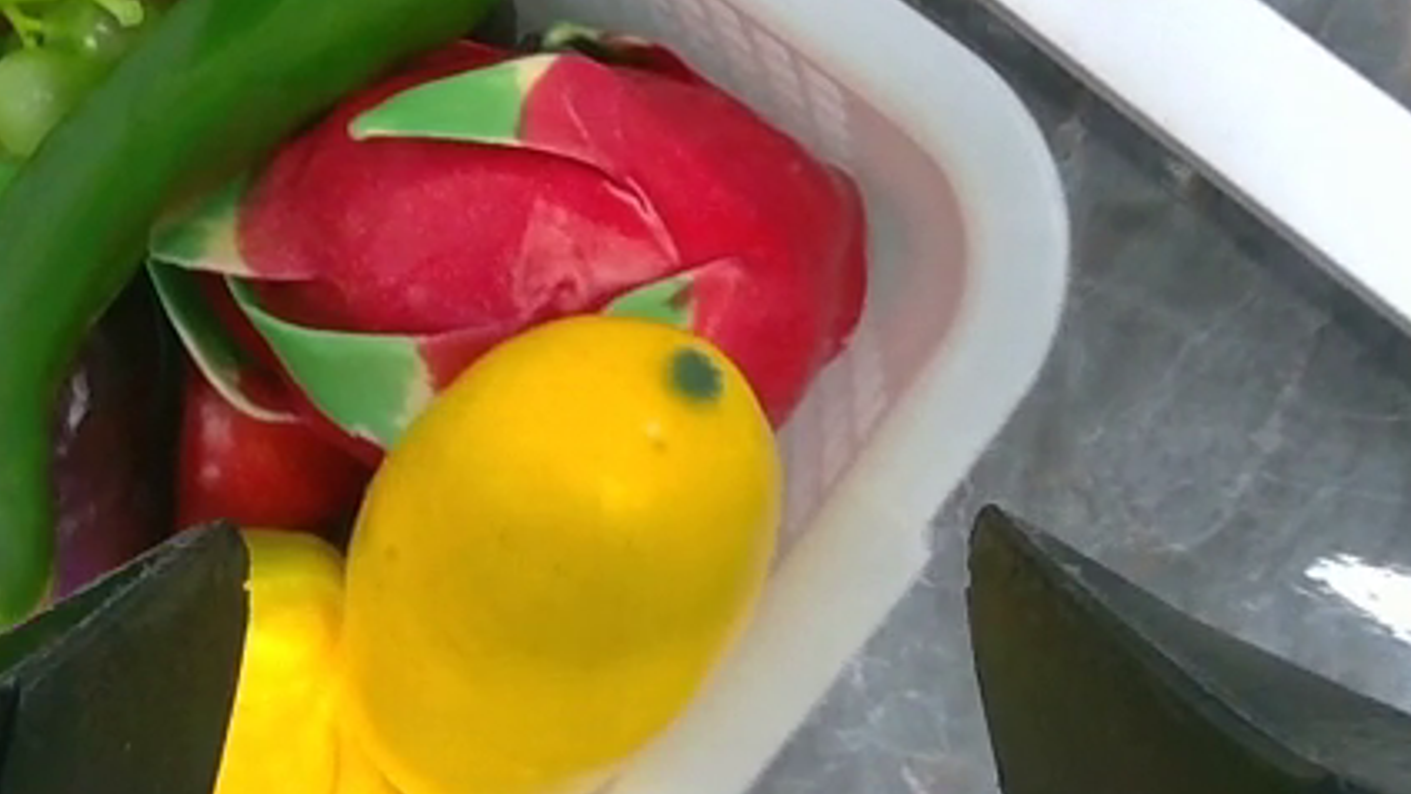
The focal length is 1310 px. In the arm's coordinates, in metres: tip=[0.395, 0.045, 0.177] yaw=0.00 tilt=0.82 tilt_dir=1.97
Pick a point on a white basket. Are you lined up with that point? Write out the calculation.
White basket: at (935, 251)
Spot straight below the gripper: (627, 538)
Gap right in the image ≈ 0.023 m
Gap up in the image ≈ 0.031 m
Image right, in the arm's axes = (cos(yaw), sin(yaw)) = (cos(0.00), sin(0.00)) = (1.000, 0.000)
Image up, in the arm's axes = (-sin(yaw), cos(yaw)) = (0.000, 1.000)
Move = gap right * image right + gap up * image up = 0.023 * (1.000, 0.000) + 0.031 * (0.000, 1.000) = (0.023, 0.031) m
Target = tip + move = (0.395, 0.045) + (0.023, 0.031) = (0.418, 0.076) m
Distance to move = sqrt(0.023^2 + 0.031^2) = 0.039 m
Lined up (within 0.02 m)? 0.039 >= 0.02, so no
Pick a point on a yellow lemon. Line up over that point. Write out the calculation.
Yellow lemon: at (552, 618)
Spot straight below the gripper: (627, 538)
Gap right in the image ≈ -0.009 m
Gap up in the image ≈ -0.011 m
Image right, in the arm's axes = (cos(yaw), sin(yaw)) = (cos(0.00), sin(0.00)) = (1.000, 0.000)
Image up, in the arm's axes = (-sin(yaw), cos(yaw)) = (0.000, 1.000)
Move = gap right * image right + gap up * image up = -0.009 * (1.000, 0.000) + (-0.011) * (0.000, 1.000) = (-0.009, -0.011) m
Target = tip + move = (0.395, 0.045) + (-0.009, -0.011) = (0.386, 0.034) m
Distance to move = sqrt((-0.009)^2 + (-0.011)^2) = 0.014 m
Lined up before moving (within 0.02 m)? 0.014 < 0.02, so yes
